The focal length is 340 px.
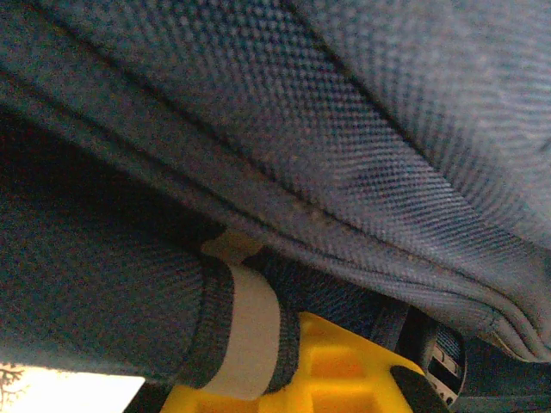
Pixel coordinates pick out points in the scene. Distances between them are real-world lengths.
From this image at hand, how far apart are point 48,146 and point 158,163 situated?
0.02 metres

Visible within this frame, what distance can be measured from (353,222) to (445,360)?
0.09 metres

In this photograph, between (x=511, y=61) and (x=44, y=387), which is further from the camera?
(x=44, y=387)

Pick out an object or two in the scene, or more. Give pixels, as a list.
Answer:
- white band [250, 331]

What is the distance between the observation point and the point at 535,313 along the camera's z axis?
3.61 inches

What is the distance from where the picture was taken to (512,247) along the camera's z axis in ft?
0.24

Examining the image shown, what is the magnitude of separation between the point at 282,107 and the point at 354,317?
0.07m

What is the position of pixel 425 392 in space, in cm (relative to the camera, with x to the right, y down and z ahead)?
(2.4, 3.1, 5.5)

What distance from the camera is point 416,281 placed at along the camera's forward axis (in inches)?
2.83

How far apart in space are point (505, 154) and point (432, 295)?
0.121ft

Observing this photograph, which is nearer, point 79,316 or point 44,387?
point 79,316

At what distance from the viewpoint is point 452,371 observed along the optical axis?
0.12 meters

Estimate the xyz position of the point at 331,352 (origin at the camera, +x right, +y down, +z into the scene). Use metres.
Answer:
(0.011, 0.030, 0.070)

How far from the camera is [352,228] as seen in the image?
6.2 cm

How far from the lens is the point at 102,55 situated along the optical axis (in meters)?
0.04

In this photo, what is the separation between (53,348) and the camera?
0.149 feet

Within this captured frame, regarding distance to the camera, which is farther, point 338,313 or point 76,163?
point 338,313

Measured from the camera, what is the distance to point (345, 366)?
6.7cm
